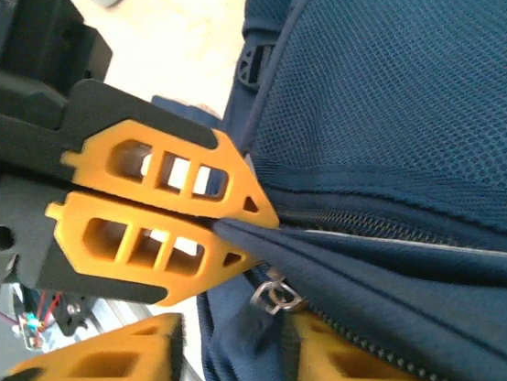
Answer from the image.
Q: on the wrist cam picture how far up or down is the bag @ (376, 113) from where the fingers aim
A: up 43 mm
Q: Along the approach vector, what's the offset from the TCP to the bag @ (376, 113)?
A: 58 mm
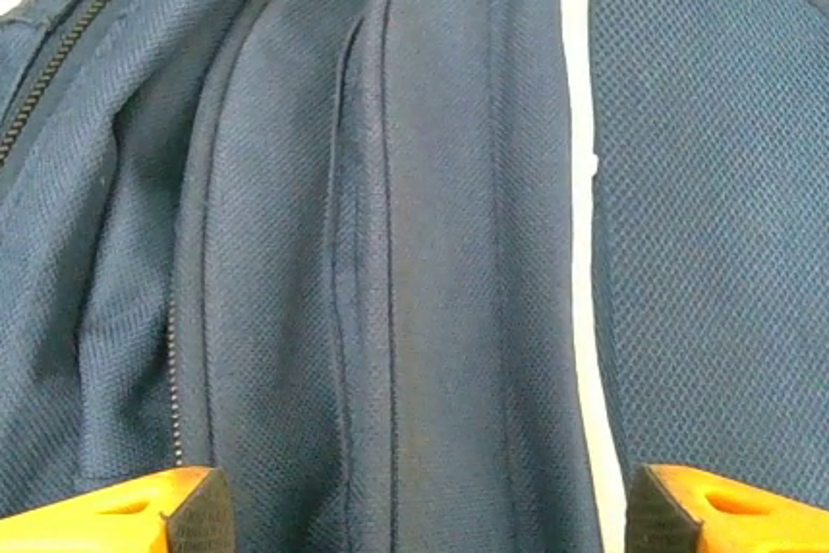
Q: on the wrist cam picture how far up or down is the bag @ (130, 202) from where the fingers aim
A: up 14 mm
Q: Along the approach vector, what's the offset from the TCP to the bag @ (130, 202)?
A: 56 mm
